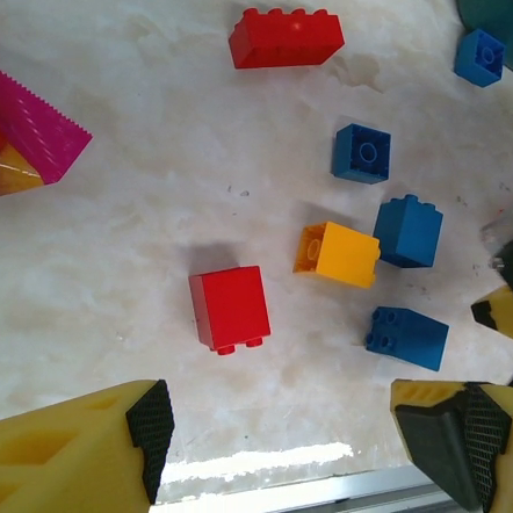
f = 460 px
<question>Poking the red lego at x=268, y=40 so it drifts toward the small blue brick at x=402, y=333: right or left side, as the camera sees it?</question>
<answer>Left</answer>
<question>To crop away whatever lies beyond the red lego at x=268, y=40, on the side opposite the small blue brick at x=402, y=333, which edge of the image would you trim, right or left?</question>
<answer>Left</answer>
